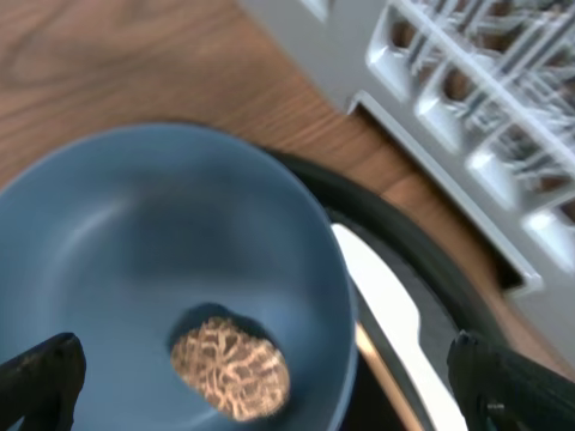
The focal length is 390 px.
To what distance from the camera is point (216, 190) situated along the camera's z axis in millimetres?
238

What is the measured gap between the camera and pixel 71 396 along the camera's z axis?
87 mm

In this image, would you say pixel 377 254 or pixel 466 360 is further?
pixel 377 254

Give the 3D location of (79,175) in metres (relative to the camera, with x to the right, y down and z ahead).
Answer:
(-0.116, -0.022, 0.211)

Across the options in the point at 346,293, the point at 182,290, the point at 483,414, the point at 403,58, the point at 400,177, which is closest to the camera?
the point at 483,414

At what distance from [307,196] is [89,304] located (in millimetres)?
144

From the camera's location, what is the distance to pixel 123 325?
223 millimetres

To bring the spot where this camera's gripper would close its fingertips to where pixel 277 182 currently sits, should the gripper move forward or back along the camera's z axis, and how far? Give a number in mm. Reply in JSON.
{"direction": "forward", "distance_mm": 114}

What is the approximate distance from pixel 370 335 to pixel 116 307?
15.0 cm

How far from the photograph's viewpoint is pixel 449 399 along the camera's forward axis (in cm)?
21.8

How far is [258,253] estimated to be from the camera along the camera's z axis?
23.8 centimetres

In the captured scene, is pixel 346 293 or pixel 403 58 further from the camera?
pixel 403 58

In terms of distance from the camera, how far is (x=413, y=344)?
22.6cm

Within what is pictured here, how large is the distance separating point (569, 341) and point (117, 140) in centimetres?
27.3

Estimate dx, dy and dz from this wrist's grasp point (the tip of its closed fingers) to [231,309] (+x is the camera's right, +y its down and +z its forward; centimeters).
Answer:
(-2.8, 2.2, 13.5)

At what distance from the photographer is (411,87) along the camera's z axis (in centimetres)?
21.2

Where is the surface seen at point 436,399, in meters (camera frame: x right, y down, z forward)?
(0.082, 0.102, 0.218)

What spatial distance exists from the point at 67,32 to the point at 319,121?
0.671ft

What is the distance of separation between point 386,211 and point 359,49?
95 mm

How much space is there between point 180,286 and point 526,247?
192 mm

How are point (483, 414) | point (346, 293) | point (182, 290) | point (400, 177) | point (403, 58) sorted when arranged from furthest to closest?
point (400, 177) > point (182, 290) > point (403, 58) > point (346, 293) > point (483, 414)

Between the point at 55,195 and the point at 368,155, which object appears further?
the point at 368,155

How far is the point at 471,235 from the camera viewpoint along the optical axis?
0.837 feet

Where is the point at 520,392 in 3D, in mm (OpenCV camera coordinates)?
(43, 33, 73)

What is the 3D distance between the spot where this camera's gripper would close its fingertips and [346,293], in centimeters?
9.7

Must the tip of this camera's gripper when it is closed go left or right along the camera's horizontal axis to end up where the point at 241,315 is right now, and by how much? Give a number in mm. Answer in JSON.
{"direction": "left", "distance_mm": 22}

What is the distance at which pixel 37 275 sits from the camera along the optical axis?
21.2 cm
